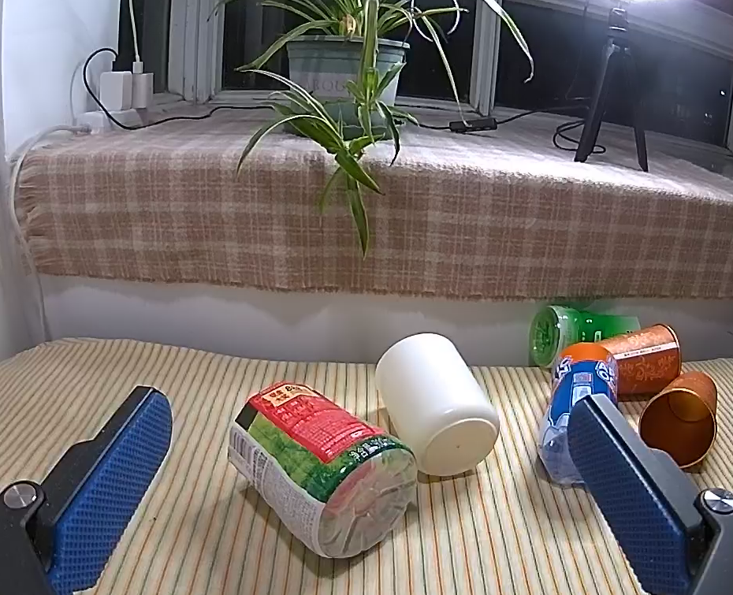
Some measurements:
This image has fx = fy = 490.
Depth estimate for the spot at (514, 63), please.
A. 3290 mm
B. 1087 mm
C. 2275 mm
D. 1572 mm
B.
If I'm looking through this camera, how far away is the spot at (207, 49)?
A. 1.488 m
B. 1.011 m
B.
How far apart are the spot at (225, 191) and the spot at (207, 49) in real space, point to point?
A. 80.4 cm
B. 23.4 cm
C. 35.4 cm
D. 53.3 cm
A.
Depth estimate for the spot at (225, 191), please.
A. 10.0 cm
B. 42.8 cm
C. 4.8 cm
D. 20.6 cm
B.
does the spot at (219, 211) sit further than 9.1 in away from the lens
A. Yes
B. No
A.
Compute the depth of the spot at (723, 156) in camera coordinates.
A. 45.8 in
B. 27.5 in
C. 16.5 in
A.
